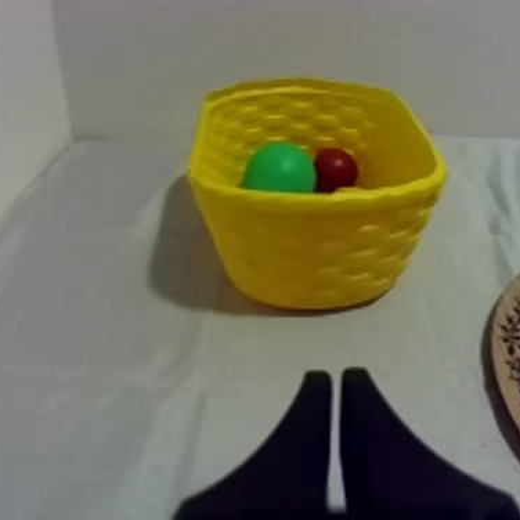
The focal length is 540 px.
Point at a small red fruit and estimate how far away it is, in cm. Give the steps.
Position in the image: (336, 168)
Edge pixels: (316, 171), (357, 169)
Apparent span = sqrt((357 - 316)^2 + (171 - 169)^2) = 41 px
True span: about 4.2 cm
Distance = focal length * true span / apparent span = 540 * 4.2 / 41 = 55.3 cm
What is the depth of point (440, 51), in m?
0.646
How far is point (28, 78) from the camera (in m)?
0.575
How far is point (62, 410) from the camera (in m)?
0.349
